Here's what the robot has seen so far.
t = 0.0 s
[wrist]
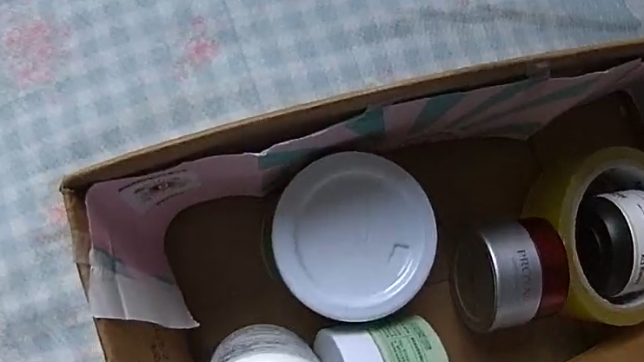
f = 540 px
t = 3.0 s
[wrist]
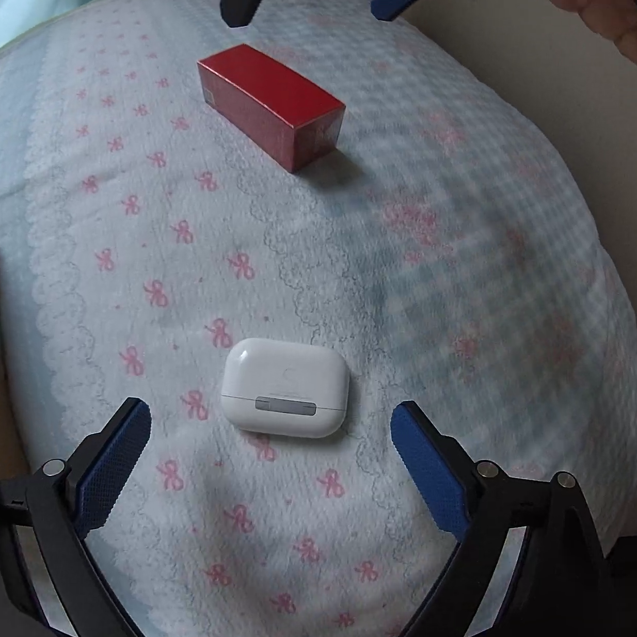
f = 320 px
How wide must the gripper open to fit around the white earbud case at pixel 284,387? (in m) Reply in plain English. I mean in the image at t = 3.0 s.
roughly 0.057 m

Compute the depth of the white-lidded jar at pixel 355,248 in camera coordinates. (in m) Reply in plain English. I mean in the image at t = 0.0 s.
It's roughly 0.208 m from the lens.

